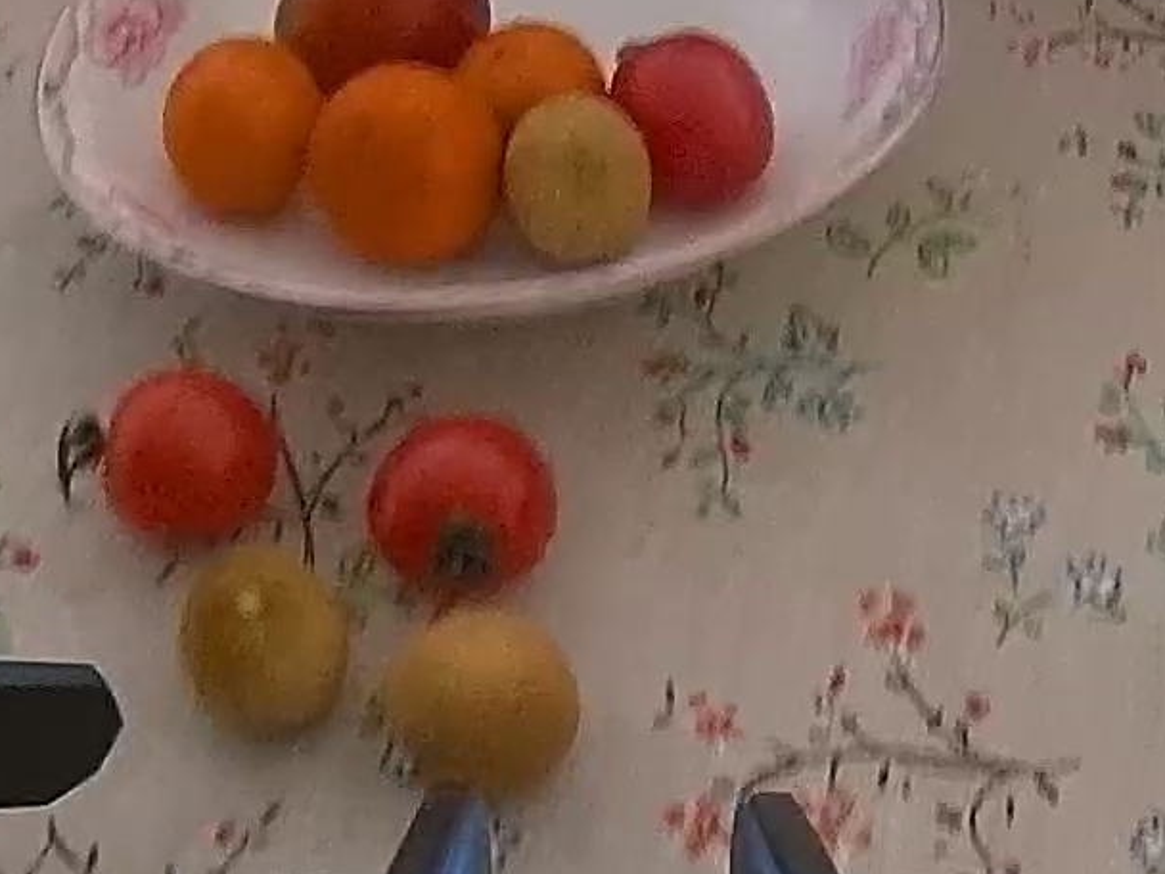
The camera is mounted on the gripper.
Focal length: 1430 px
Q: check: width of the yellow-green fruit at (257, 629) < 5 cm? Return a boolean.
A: true
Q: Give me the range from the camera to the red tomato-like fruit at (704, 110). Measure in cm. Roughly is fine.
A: 25 cm
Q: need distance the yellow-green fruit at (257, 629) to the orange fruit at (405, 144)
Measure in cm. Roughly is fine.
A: 9 cm
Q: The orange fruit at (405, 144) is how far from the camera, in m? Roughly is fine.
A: 0.24 m
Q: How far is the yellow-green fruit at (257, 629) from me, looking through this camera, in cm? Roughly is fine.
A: 20 cm
